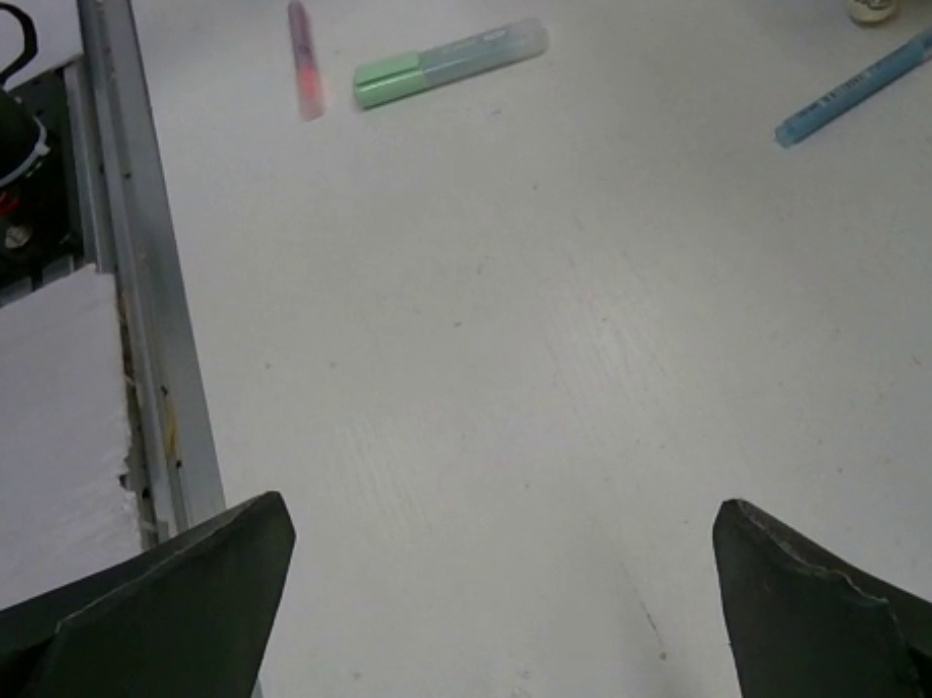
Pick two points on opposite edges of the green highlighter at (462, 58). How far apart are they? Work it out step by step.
Actual size ≈ 11.7 cm
Edges: (355, 89), (546, 35)
Size in the image = √((546 - 355)² + (89 - 35)²) = 198 px
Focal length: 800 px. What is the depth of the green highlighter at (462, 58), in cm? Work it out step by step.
Distance from the camera = focal length · actual size / size in the image = 800 · 11.7 / 198 = 47.3 cm
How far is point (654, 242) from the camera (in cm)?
37.8
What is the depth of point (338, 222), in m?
0.441
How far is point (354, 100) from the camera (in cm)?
48.9
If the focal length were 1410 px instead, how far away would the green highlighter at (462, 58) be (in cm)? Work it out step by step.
Distance from the camera = focal length · actual size / size in the image = 1410 · 11.7 / 198 = 83.3 cm
